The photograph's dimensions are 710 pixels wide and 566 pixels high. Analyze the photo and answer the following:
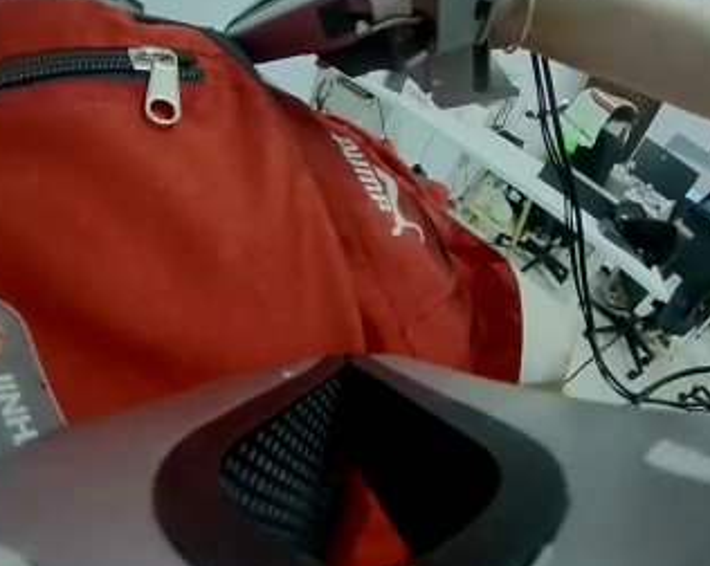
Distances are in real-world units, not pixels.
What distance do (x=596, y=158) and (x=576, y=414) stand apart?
6.885 ft

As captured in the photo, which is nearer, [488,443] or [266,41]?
[488,443]

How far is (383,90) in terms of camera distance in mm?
882

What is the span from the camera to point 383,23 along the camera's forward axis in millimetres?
141

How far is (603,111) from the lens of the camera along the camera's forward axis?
4.713 ft

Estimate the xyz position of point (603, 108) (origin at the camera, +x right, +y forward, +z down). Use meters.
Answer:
(1.350, 1.430, -0.843)

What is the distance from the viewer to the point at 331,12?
132 millimetres

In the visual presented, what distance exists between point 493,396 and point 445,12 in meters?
0.158

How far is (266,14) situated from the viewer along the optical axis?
13.9 cm

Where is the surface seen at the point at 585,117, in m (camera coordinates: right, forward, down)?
(1.282, 1.514, -0.827)

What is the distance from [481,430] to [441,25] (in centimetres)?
16.5

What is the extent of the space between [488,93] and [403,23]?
76mm

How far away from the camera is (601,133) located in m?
1.521

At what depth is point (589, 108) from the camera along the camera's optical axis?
149.5 centimetres

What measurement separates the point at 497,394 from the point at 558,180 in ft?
3.128

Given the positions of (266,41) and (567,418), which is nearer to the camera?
(567,418)

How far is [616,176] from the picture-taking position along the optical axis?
154.1 centimetres

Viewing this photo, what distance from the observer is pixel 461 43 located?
14.0 cm

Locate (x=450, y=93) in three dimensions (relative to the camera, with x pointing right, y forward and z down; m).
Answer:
(0.061, 0.183, -0.114)

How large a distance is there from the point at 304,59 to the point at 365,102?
0.265 meters
